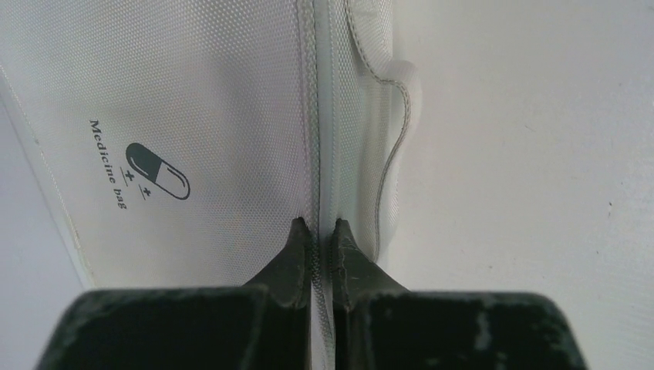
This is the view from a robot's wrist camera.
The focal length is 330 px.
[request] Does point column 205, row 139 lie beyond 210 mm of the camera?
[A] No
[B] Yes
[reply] A
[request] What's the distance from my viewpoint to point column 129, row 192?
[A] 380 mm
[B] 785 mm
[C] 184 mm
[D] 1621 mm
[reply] C
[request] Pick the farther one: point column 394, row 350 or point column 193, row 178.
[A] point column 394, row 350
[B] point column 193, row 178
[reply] B
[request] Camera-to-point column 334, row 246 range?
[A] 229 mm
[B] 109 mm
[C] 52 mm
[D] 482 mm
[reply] B
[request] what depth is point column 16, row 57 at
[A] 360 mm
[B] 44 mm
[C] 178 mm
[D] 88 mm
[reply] C
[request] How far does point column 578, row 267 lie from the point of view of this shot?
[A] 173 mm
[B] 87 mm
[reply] A
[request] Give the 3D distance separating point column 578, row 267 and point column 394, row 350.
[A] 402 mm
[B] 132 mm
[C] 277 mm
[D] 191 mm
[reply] D
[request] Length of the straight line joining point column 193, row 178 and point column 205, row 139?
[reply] 23 mm
